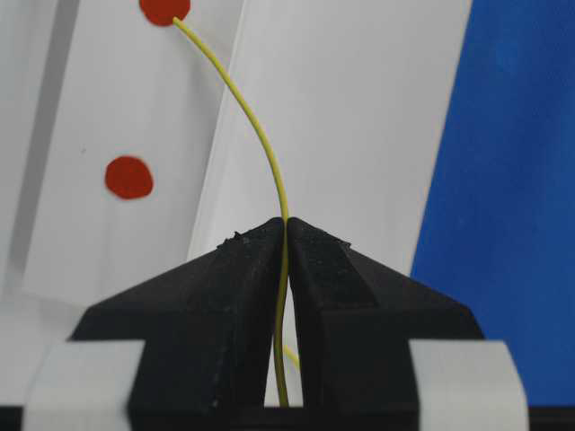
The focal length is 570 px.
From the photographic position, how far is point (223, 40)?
19.4 cm

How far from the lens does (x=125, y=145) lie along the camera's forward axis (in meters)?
0.196

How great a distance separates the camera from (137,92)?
0.632 ft

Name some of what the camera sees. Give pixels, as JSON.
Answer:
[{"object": "thin yellow solder", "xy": [260, 134]}]

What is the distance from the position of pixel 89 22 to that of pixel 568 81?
0.190 meters

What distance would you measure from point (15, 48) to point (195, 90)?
0.252ft

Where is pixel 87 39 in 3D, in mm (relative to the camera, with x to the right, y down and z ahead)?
(-63, -57, 189)

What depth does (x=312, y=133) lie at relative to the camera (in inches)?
8.99

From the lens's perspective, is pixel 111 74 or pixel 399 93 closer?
pixel 111 74

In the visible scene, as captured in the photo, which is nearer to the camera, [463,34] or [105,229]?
[105,229]

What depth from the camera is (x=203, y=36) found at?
19.2 cm

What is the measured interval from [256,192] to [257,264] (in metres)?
0.112

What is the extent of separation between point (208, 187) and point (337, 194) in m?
0.052

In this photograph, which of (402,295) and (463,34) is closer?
(402,295)

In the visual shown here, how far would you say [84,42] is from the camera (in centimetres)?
18.9

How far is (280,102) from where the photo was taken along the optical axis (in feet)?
0.742

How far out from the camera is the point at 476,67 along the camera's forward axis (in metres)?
0.235

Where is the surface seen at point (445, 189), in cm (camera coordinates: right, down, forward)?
(7.0, -0.9, 23.8)
